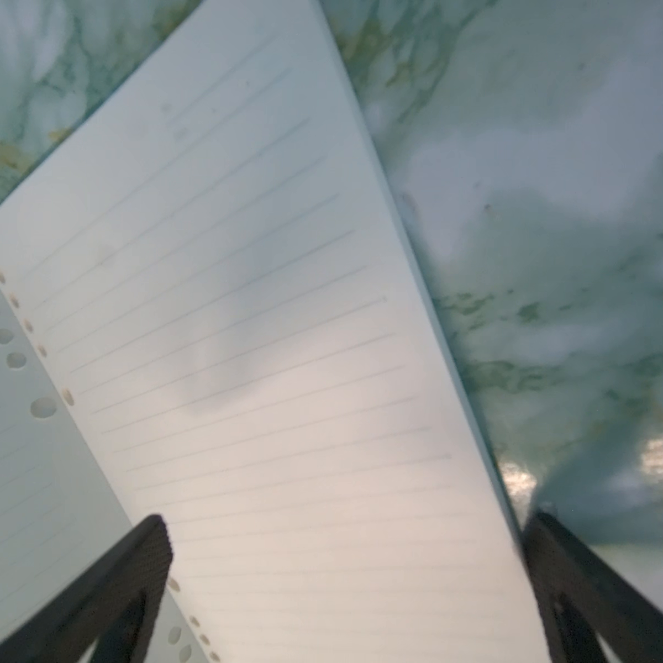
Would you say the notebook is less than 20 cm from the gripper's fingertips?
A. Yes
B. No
A.
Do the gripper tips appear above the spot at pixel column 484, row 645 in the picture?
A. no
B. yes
B.
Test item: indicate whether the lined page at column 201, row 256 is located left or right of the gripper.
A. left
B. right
A.
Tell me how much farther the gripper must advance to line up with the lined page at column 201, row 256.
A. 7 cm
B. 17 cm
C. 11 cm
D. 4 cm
D.
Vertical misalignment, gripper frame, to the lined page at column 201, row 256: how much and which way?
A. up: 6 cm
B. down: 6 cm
A.
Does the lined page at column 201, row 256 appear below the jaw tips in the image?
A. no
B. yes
A.
